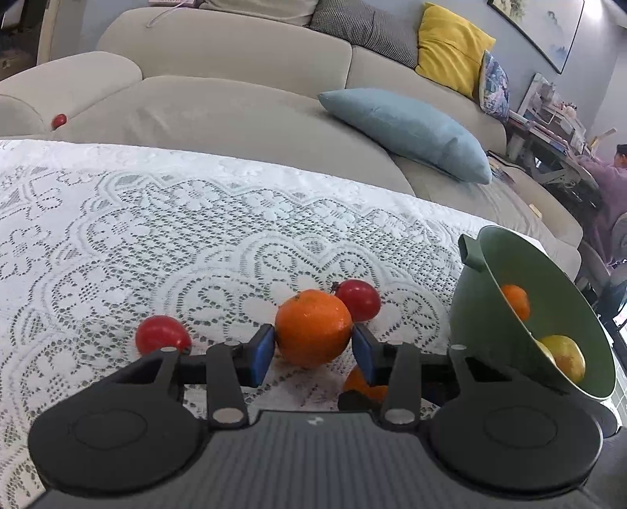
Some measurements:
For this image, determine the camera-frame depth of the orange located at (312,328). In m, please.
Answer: Its depth is about 0.14m.
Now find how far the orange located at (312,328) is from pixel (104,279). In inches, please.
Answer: I'd say 6in.
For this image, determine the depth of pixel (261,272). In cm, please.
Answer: Looks like 22cm.
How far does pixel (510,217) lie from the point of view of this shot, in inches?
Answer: Looks like 26in.
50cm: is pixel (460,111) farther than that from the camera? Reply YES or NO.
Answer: YES.
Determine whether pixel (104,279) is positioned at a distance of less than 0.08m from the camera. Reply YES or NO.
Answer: NO.
